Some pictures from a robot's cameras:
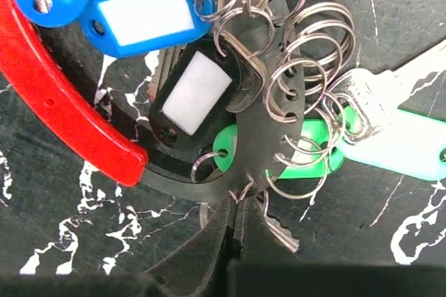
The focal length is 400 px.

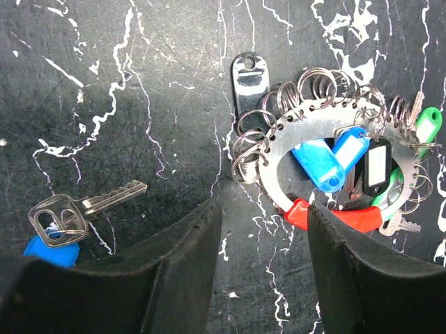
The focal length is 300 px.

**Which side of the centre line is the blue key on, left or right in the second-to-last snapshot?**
left

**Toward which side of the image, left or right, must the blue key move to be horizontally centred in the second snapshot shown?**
left

